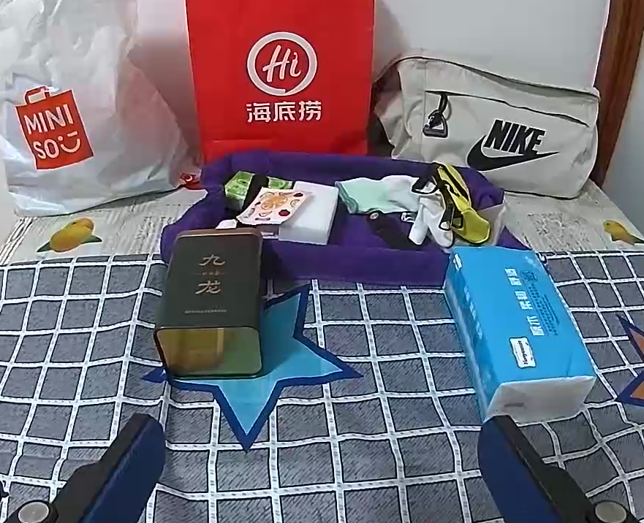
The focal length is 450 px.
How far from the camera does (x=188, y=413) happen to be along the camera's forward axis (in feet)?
1.04

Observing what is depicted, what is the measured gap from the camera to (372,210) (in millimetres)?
527

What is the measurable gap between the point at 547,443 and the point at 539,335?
85 mm

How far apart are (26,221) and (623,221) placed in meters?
0.88

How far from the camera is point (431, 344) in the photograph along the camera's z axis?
15.01 inches

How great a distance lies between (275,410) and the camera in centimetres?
32.4

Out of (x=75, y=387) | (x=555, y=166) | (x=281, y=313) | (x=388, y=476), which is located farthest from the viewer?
(x=555, y=166)

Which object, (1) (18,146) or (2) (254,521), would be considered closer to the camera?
(2) (254,521)

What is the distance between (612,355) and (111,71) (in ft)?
1.97

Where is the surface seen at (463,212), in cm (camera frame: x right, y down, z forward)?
(14.5, -5.2, 44.8)

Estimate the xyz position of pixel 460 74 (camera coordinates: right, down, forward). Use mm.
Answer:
(188, -259, 558)

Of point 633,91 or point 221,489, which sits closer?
point 221,489

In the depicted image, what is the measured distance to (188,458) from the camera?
28.5 cm

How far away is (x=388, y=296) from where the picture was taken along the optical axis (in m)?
0.43

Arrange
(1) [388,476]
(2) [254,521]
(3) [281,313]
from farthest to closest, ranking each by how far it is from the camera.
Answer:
(3) [281,313] > (1) [388,476] > (2) [254,521]

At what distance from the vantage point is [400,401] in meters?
0.33

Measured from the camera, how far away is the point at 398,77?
0.59 metres

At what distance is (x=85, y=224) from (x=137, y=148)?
0.12 m

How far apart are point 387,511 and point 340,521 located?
0.03 m

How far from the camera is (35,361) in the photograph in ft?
1.13

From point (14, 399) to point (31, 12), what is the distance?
386 mm

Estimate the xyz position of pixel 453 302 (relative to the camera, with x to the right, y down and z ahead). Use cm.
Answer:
(12.0, 3.7, 39.7)
